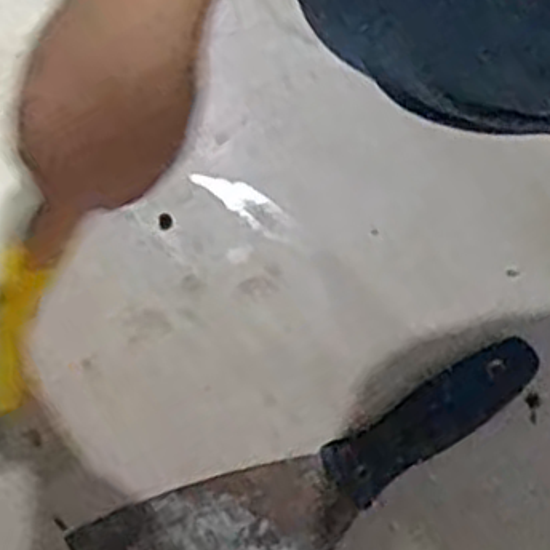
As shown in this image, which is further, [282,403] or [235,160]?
[235,160]

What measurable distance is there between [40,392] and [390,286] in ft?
0.649

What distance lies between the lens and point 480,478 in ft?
1.738

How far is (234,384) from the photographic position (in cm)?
56.5

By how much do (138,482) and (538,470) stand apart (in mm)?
200

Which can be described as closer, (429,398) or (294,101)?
(429,398)

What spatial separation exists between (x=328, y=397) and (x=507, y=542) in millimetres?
117

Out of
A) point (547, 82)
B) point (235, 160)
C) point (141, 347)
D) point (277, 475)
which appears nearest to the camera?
point (547, 82)

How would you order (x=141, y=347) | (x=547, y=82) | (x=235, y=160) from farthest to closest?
(x=235, y=160) → (x=141, y=347) → (x=547, y=82)

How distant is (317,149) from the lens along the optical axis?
660 millimetres

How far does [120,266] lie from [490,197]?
8.79 inches

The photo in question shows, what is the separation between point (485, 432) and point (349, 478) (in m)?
0.077

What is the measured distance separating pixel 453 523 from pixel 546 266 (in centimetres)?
17.2

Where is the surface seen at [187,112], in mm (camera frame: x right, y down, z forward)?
(-36, -68, 447)

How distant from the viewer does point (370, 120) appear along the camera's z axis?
0.677 metres

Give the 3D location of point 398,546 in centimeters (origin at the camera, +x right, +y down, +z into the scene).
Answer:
(5.9, 12.9, 50.6)

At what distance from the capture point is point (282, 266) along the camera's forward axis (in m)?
0.608

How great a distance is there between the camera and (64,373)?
560 millimetres

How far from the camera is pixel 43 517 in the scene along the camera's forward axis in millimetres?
516

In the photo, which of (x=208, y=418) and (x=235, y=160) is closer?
(x=208, y=418)

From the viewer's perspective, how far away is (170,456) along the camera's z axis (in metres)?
0.536

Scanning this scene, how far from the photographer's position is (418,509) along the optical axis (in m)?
0.518

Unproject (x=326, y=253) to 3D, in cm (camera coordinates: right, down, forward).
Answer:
(3.0, -1.3, 61.4)
